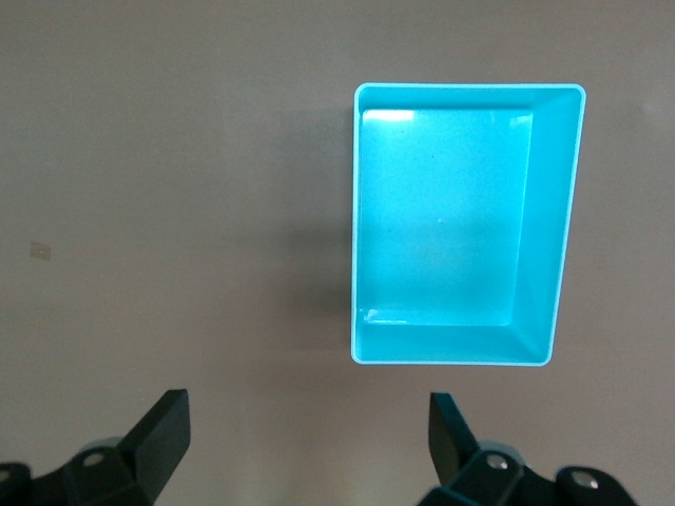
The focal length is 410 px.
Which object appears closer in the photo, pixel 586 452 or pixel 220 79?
pixel 220 79

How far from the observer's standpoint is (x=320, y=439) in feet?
2.077

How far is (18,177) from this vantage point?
55.5 cm

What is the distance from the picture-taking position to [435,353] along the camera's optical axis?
1.652 feet

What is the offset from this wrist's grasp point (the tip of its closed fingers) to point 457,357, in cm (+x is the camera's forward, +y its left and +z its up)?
(32.9, -15.2, -6.5)

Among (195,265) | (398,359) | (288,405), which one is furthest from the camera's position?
(288,405)

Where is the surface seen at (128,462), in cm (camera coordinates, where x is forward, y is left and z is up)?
(11.3, 5.9, -5.8)

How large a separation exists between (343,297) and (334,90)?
0.911 feet

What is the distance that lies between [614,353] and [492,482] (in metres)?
0.615

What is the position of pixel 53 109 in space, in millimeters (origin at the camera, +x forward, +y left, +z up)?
(533, 378, 192)

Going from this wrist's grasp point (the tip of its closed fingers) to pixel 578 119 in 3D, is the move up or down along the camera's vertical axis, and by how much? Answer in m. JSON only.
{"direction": "up", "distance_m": 0.197}

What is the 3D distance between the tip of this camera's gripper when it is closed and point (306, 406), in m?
0.490

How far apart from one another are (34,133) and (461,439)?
0.651 m

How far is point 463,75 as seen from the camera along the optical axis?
1.669ft

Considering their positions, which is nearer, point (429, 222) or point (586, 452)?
point (429, 222)

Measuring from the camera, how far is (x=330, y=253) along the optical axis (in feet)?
1.857

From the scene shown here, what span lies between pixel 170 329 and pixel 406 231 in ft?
1.218

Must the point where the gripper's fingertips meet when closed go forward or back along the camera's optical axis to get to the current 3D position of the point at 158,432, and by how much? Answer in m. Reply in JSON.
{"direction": "back", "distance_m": 0.040}

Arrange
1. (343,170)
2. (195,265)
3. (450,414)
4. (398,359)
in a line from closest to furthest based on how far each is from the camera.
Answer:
(450,414) → (398,359) → (343,170) → (195,265)

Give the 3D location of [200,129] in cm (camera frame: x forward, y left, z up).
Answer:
(53.3, 18.3, 16.5)

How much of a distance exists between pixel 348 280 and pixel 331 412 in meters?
0.212

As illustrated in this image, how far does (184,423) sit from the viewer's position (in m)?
0.145

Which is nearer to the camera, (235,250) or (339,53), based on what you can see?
(339,53)

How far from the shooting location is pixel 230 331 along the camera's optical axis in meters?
0.597

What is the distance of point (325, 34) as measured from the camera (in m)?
0.503

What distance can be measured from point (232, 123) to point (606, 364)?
628 mm

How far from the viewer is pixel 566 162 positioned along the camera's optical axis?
1.430ft
